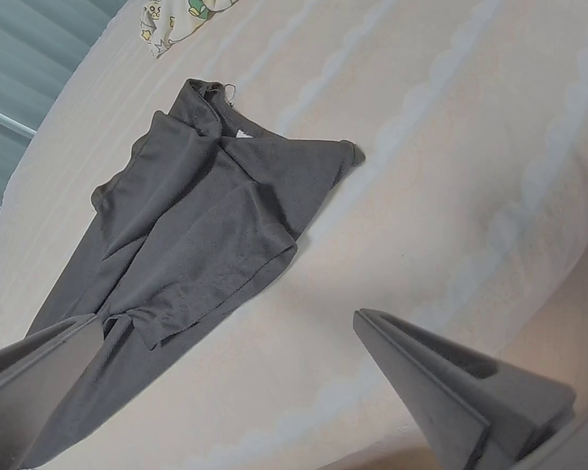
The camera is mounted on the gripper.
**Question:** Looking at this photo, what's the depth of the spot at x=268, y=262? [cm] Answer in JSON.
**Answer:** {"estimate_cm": 16.3}

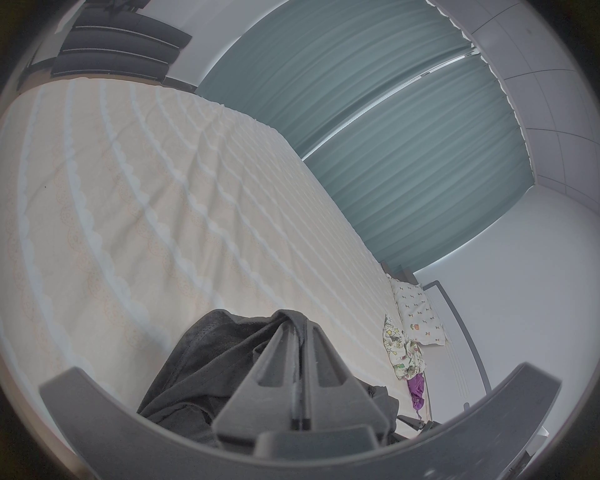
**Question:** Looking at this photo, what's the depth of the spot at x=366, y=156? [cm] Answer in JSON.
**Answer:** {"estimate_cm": 132.9}

